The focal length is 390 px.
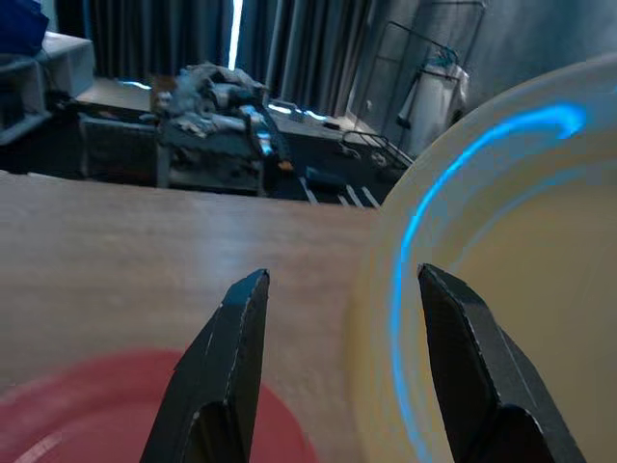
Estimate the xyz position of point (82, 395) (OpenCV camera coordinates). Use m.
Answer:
(-0.131, 0.094, 0.226)

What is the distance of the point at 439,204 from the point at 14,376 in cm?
26.3

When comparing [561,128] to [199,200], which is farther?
[199,200]

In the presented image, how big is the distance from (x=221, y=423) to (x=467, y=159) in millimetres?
117

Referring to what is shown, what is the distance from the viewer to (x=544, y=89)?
5.09 inches

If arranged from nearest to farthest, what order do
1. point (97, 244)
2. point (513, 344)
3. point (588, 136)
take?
point (513, 344) → point (588, 136) → point (97, 244)

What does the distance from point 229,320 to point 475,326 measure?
0.049m

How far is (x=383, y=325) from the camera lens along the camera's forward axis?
5.60 inches

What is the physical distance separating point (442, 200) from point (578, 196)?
1.78 inches

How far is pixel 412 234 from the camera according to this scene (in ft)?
0.472

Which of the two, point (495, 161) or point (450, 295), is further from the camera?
point (495, 161)

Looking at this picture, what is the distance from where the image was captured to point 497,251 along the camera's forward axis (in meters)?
0.146

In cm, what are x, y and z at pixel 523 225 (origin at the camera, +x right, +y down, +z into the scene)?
(7.5, -0.2, 14.3)

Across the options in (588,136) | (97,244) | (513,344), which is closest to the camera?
(513,344)

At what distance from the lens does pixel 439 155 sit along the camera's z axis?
0.142 m

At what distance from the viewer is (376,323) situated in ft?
0.466

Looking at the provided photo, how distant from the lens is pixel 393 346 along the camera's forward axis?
14.1cm

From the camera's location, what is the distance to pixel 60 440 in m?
0.209

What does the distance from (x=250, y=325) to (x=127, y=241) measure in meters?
0.363

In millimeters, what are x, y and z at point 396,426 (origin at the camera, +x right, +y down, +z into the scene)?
(28, 67, 136)

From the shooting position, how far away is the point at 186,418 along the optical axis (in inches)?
2.51

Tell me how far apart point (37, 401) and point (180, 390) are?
0.686 ft

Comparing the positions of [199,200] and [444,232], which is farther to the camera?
[199,200]
